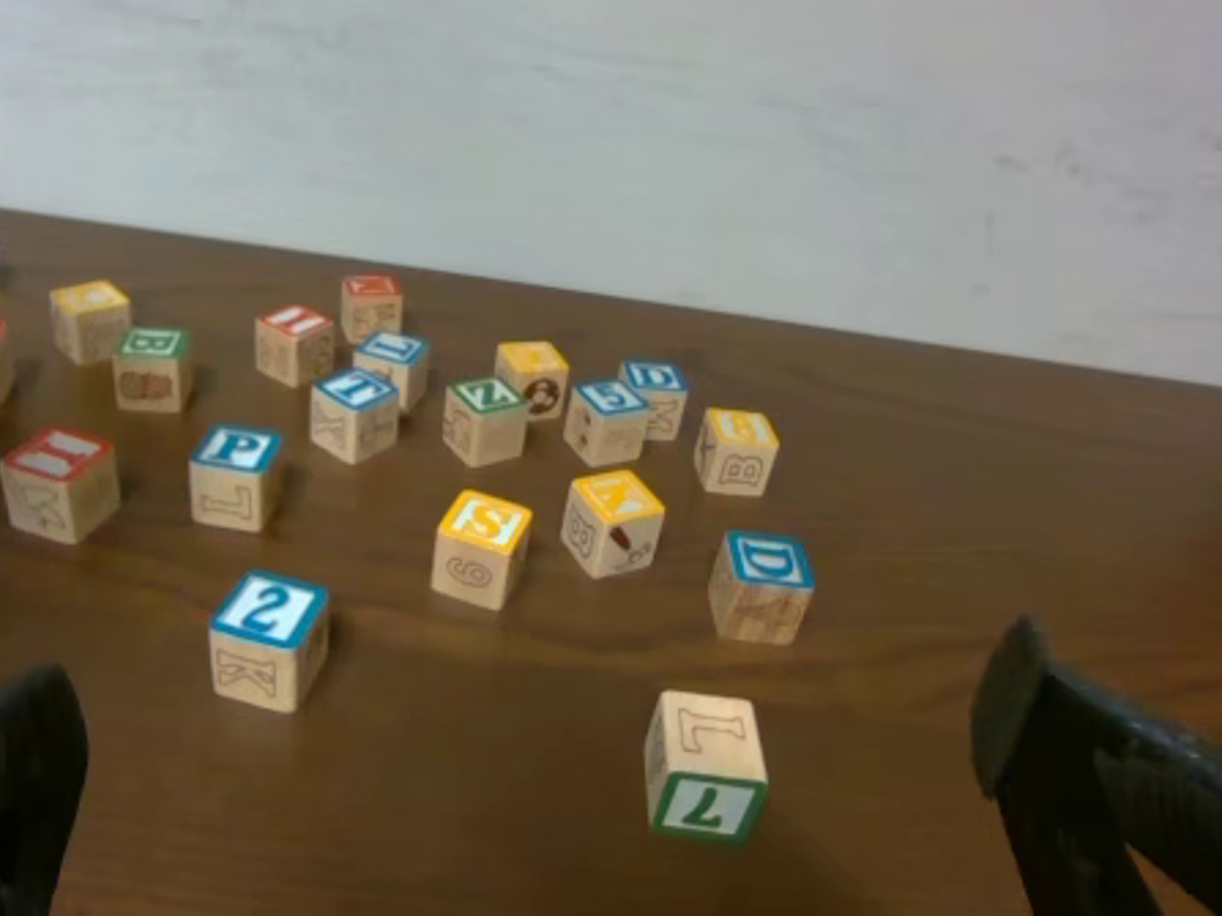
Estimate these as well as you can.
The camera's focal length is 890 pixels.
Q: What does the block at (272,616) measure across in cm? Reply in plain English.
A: 3.9 cm wide.
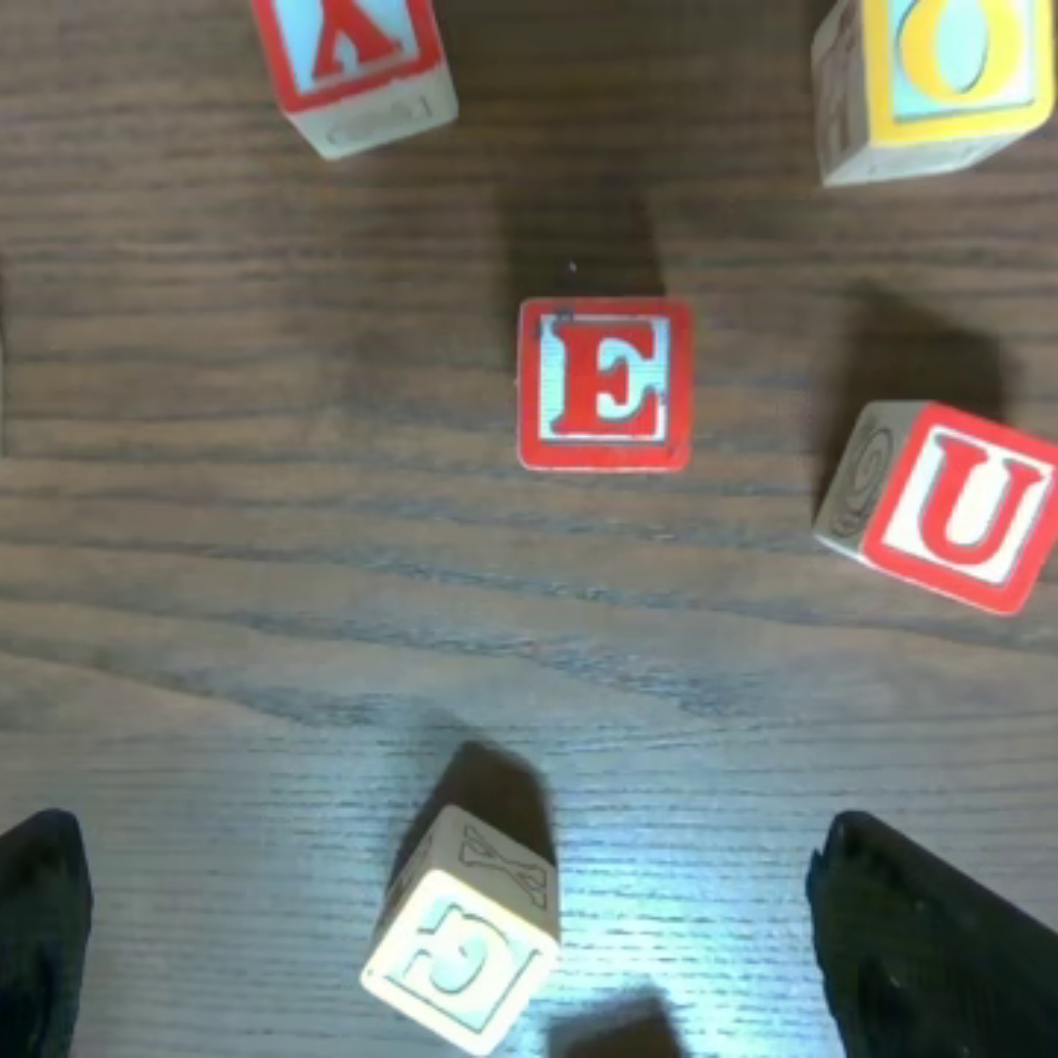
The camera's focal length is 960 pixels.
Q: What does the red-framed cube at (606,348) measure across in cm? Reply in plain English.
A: 3.0 cm wide.
